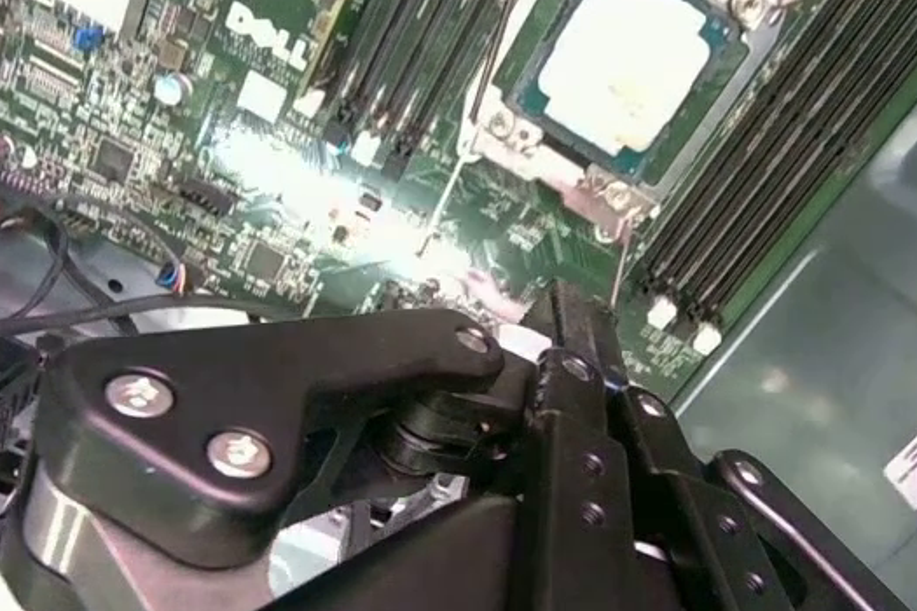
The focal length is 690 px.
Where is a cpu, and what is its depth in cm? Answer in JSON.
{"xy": [640, 60], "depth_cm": 21.6}
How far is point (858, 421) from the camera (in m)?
0.190
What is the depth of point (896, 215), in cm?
21.8
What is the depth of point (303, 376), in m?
0.085
